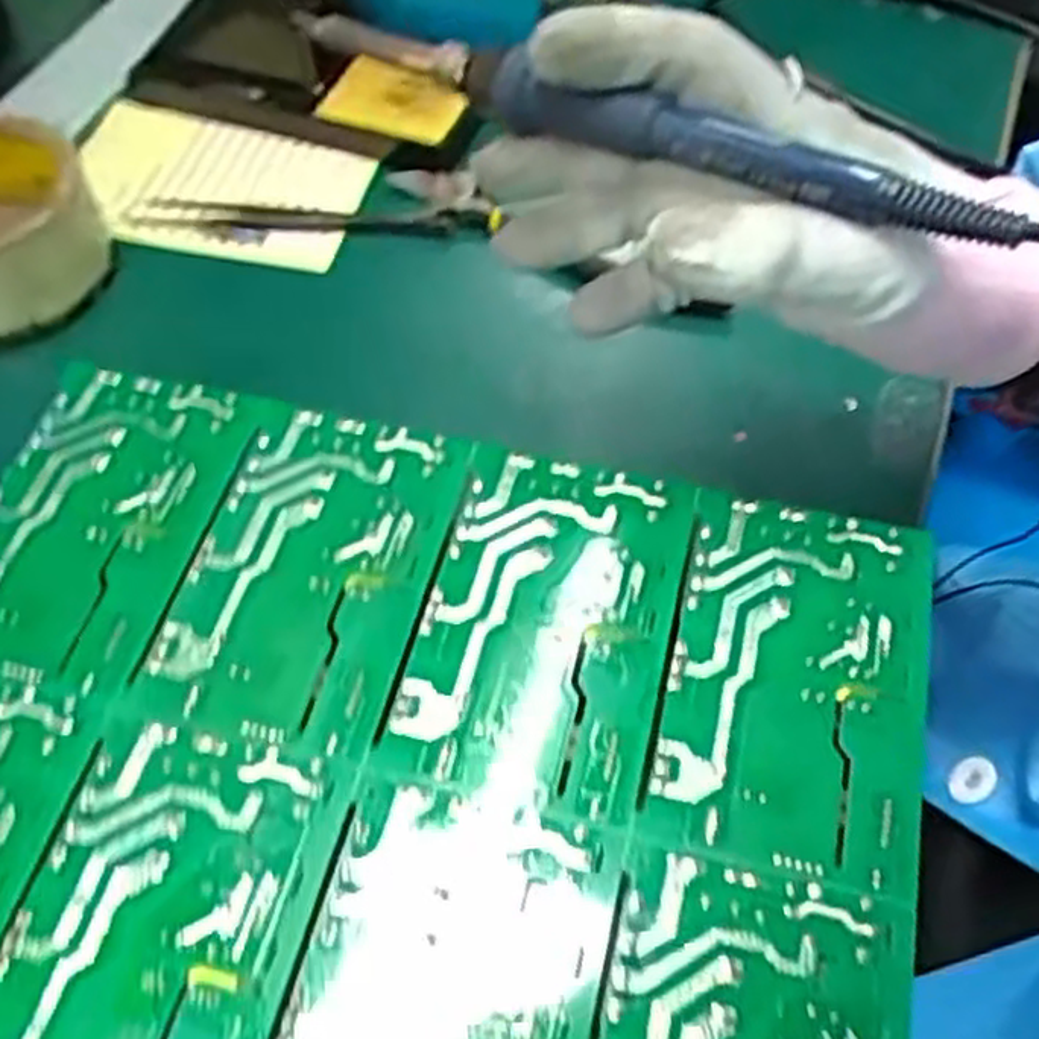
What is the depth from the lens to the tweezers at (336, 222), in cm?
44.9
